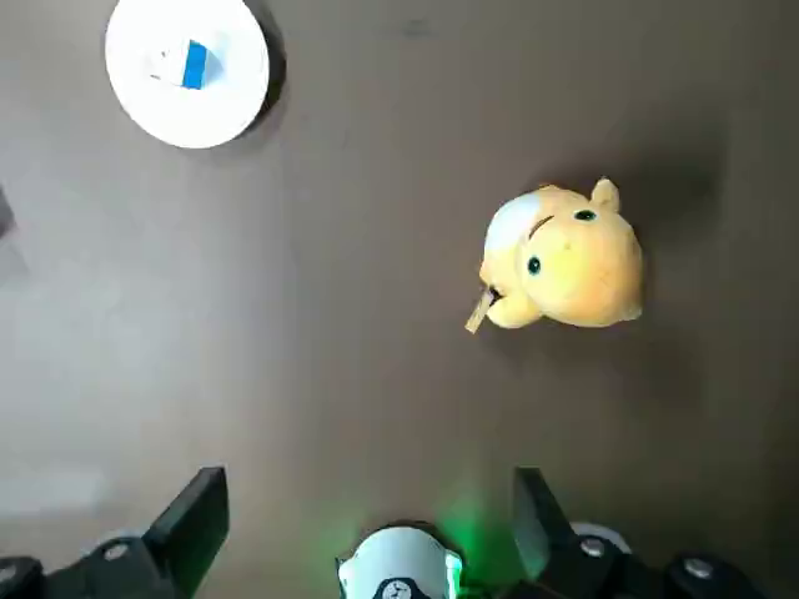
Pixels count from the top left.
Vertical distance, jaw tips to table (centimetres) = 48.1
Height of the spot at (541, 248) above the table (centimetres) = 20.0
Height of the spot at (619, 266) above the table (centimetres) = 22.9
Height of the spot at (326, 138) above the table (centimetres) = 0.0
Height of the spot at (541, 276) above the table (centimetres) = 20.7
